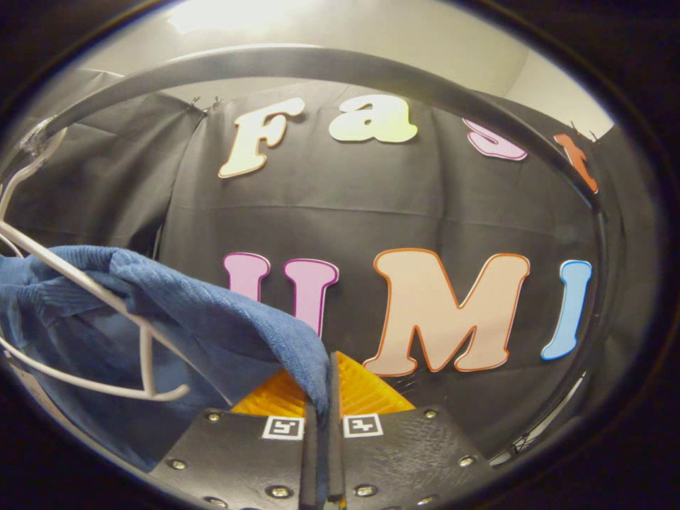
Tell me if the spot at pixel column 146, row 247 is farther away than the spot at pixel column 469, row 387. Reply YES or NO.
YES
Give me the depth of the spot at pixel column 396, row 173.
48 centimetres
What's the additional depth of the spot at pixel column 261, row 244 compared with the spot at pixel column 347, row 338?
7 centimetres
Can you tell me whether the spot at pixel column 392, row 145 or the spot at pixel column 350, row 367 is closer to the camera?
The spot at pixel column 350, row 367
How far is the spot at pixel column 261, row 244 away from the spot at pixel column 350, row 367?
46 centimetres
